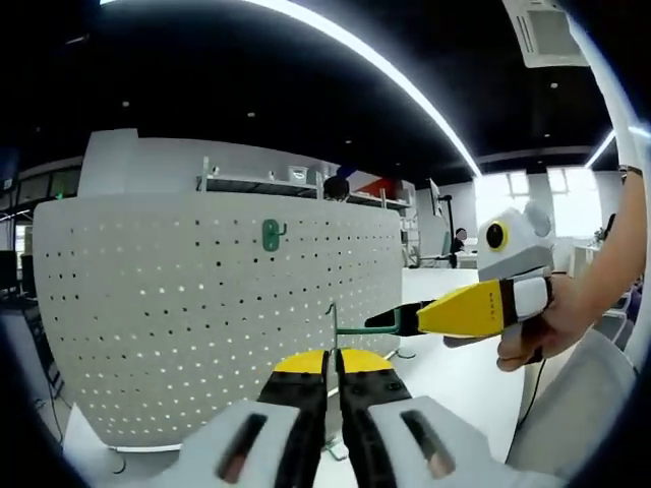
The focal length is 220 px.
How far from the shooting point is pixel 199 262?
0.225 meters

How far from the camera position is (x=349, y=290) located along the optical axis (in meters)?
0.392

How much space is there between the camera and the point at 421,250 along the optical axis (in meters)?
5.090

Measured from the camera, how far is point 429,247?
16.314ft

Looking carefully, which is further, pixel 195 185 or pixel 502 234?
pixel 195 185

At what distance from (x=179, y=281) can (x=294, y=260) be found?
167 millimetres

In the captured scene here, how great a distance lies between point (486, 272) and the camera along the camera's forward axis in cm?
16.3

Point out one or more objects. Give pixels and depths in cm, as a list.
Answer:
- green hook (271, 235): 29.1 cm
- white pegboard panel (218, 315): 23.7 cm

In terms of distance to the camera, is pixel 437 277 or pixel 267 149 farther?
pixel 267 149

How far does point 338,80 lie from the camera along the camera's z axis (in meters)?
1.859

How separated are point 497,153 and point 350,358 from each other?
5.437 metres

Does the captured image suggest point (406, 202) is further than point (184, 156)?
Yes

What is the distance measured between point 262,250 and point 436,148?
4442mm

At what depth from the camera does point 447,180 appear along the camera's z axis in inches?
190.64

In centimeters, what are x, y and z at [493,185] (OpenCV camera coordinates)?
(429.7, -165.2, 420.5)

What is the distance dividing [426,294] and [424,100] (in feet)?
7.052

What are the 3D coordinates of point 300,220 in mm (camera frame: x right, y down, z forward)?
(-43, -44, 323)

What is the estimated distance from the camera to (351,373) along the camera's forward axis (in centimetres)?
8.1
